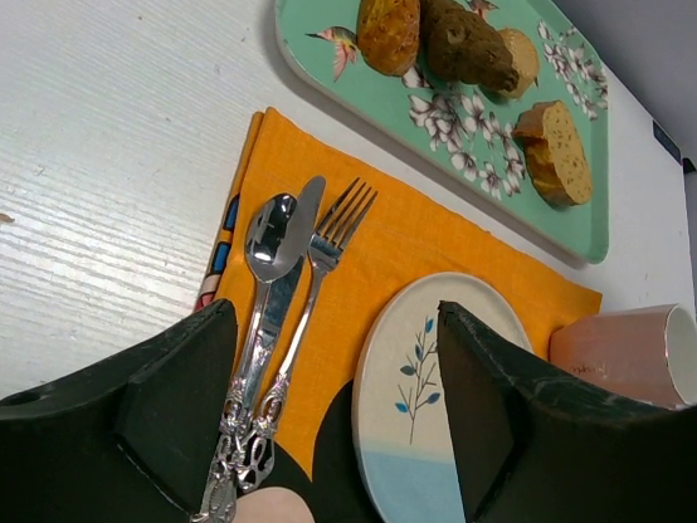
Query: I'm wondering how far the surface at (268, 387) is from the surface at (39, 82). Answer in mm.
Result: 202
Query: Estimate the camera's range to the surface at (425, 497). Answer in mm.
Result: 342
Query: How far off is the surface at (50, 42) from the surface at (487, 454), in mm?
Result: 285
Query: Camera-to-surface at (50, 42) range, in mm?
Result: 253
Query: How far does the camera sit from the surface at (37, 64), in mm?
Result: 248
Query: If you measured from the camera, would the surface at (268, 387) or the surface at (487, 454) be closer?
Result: surface at (487, 454)
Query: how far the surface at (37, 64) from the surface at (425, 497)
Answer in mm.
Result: 351
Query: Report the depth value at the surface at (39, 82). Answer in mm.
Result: 247
